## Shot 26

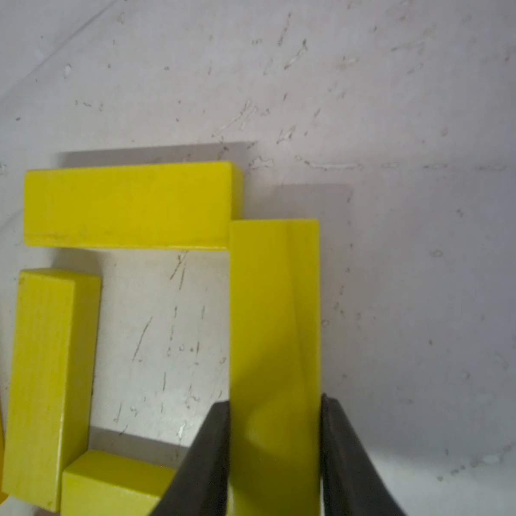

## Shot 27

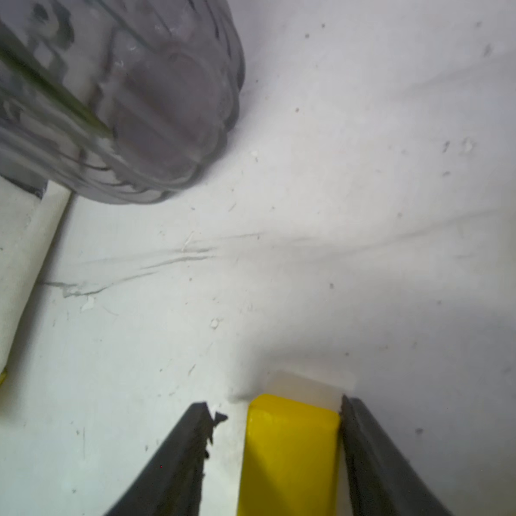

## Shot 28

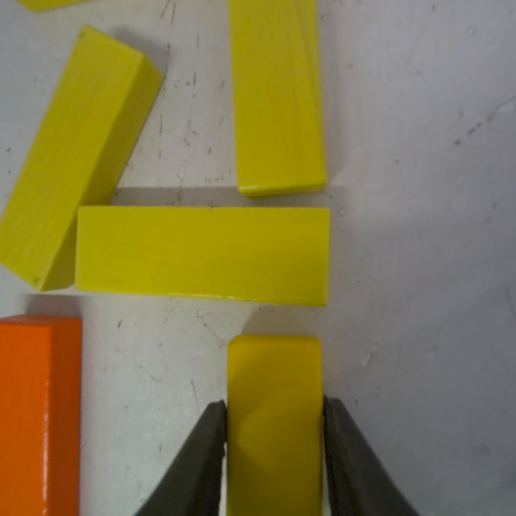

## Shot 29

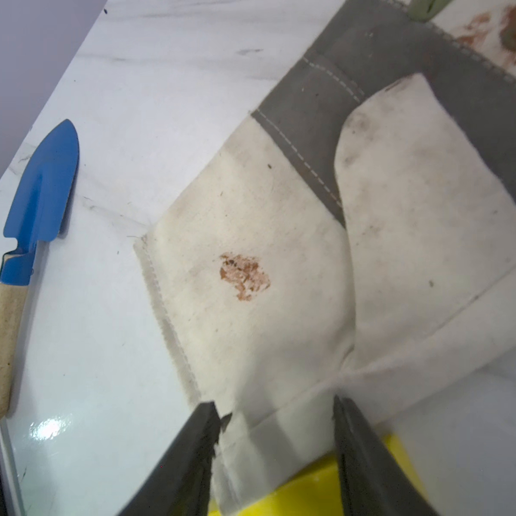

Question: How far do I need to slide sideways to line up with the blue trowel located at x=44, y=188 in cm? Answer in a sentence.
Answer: Seen from the wrist camera, the blue trowel located at x=44, y=188 is offset from the fingertips by 17.4 centimetres to the left.

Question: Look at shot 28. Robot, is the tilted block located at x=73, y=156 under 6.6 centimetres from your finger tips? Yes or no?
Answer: No

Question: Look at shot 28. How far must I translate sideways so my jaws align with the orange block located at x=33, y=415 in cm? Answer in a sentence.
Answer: Relative to the jaws, the side-to-side position of the orange block located at x=33, y=415 is 8.9 centimetres to the left.

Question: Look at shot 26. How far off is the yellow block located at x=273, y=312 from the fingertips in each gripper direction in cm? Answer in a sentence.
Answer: Seen from the gripper's frame, the fingertips reach the yellow block located at x=273, y=312 by moving 0.1 centimetres to the left, 3.5 centimetres up and 0.7 centimetres forward.

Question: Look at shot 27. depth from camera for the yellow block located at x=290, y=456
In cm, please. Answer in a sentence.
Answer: The z-distance from the camera to the yellow block located at x=290, y=456 is 8.6 centimetres.

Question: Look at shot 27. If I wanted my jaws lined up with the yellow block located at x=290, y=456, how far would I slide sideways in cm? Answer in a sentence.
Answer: With respect to the gripper tips, the lateral displacement of the yellow block located at x=290, y=456 is 0.5 centimetres to the right.

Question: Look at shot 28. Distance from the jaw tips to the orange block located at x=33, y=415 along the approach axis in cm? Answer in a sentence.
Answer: Measured along the approach axis, the fingertips are short of the orange block located at x=33, y=415 by 0.7 centimetres.

